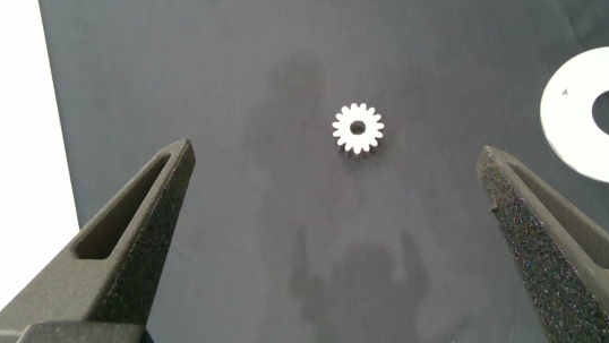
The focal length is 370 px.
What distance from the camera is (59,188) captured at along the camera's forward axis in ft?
1.43

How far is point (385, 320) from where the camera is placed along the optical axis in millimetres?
364

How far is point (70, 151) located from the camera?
0.44 metres

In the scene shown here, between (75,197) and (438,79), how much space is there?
17.17 inches

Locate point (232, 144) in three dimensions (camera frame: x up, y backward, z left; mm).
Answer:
(31, -415, 81)

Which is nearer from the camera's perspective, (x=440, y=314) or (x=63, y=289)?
(x=63, y=289)

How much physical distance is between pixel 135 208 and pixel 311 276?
1.008 ft

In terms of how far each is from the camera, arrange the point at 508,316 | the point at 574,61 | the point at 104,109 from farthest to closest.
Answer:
the point at 104,109
the point at 574,61
the point at 508,316

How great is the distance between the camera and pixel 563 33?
386mm

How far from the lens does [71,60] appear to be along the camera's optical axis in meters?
0.46

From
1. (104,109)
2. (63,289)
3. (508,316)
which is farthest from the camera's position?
(104,109)

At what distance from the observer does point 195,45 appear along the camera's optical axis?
442 millimetres

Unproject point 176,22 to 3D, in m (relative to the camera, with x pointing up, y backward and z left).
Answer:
(0.185, -0.451, 0.159)

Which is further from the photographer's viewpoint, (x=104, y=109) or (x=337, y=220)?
(x=104, y=109)

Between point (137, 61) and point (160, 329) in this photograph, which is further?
point (137, 61)

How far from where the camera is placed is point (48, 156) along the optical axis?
1.456 feet

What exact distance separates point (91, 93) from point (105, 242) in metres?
0.44

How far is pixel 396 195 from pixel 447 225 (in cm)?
5.8

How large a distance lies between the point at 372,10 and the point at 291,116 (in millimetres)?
155

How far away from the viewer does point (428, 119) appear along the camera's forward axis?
390mm

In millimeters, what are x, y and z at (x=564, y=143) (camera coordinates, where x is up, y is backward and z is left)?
(29, -365, -262)

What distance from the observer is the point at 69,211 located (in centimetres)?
42.8

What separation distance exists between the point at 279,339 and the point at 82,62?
40.9cm
